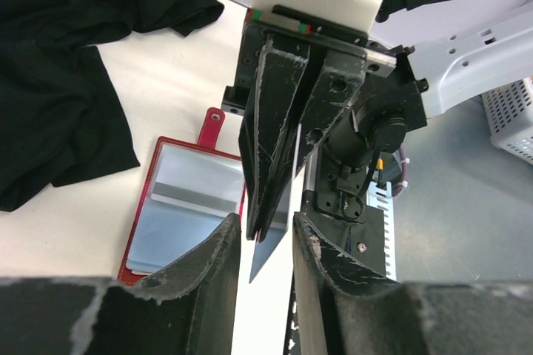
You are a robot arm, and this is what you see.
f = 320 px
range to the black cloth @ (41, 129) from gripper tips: 25 centimetres.
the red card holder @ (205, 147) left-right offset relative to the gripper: Left by 7 centimetres.
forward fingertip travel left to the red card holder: 17 centimetres.
